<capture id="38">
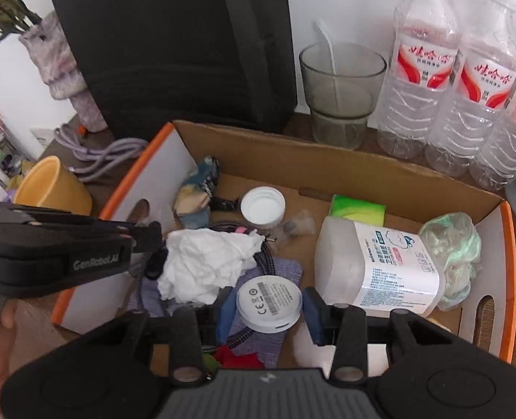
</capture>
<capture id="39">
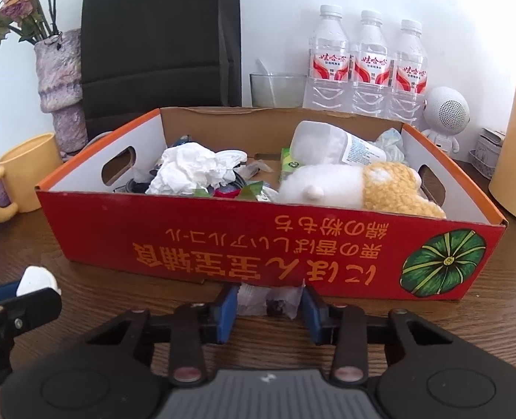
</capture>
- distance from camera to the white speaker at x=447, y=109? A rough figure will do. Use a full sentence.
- The white speaker at x=447, y=109 lies at roughly 32 cm from the camera.
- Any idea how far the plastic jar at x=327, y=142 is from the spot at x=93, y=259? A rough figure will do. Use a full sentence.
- The direct distance between the plastic jar at x=327, y=142 and the spot at x=93, y=259 works out to 21 cm.
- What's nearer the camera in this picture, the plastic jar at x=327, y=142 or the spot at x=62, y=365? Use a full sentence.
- Looking at the plastic jar at x=327, y=142 and the spot at x=62, y=365, what sits nearer the lens is the spot at x=62, y=365.
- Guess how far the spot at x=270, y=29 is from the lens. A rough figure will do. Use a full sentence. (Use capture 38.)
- The spot at x=270, y=29 sits 22 cm from the camera.
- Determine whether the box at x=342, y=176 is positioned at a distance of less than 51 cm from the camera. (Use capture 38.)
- Yes.
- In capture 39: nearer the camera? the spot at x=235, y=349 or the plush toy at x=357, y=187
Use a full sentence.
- Between the plush toy at x=357, y=187 and the spot at x=235, y=349, the nearer to the camera turns out to be the spot at x=235, y=349.
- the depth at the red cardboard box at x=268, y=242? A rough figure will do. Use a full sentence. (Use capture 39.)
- Seen from the camera, the red cardboard box at x=268, y=242 lies at a depth of 15 cm.
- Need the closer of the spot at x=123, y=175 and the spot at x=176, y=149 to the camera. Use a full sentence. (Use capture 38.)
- Between the spot at x=123, y=175 and the spot at x=176, y=149, the lens is nearest to the spot at x=176, y=149.
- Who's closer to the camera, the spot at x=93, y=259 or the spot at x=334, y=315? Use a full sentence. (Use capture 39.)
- Of the two, the spot at x=93, y=259 and the spot at x=334, y=315, the one nearest the camera is the spot at x=334, y=315.
